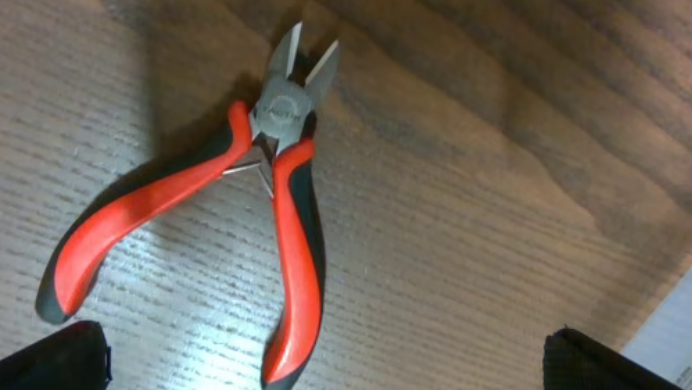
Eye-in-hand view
Is the gap between the camera and the point at (469,92) smaller than 100 millimetres? (yes/no)
Answer: no
Would the point at (450,107) be farther from the viewpoint than the point at (480,308)? (yes/no)
Answer: no
What is the distance between the camera and the point at (94,282)? Answer in millimeters.
Answer: The camera is 132 millimetres from the point at (94,282).
Estimate how far the point at (469,92) lies from the point at (4,181) in the physical scene. Answer in millimeters.
Answer: It comes to 133 millimetres.
What's the straight distance from the point at (585,89) over to the point at (94,282)? Answer in millimeters.
Answer: They're about 158 millimetres apart.
depth of the point at (327,200)
Answer in millimeters.
Answer: 135 millimetres.
